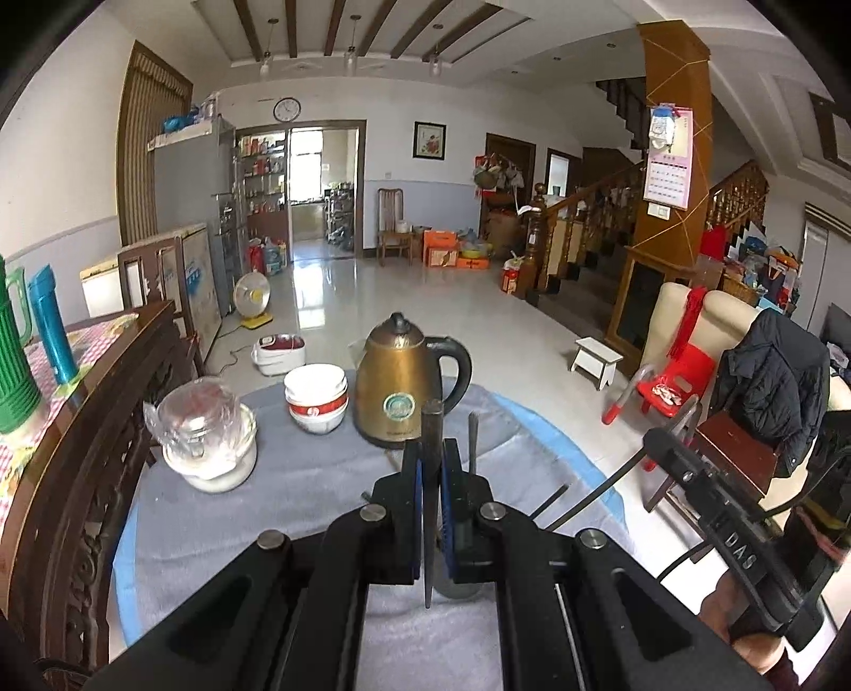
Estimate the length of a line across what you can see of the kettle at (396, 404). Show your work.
True size ≈ 21.8 cm
Opposite edges: (377, 445), (429, 336)
Size in pixels = √((429 − 377)² + (445 − 336)²) = 121 px
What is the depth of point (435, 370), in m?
0.577
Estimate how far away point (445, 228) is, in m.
4.595
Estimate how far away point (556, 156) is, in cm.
446.1
